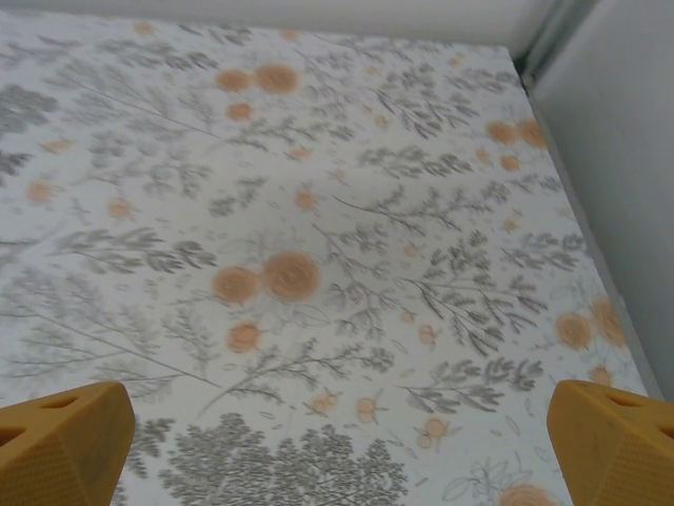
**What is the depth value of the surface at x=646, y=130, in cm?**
42.9

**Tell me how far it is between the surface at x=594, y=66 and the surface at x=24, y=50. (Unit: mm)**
586

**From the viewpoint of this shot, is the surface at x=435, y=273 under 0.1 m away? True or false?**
False

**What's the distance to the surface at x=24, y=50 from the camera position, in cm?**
35.9

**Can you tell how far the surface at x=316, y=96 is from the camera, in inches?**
15.3

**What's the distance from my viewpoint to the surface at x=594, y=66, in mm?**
479

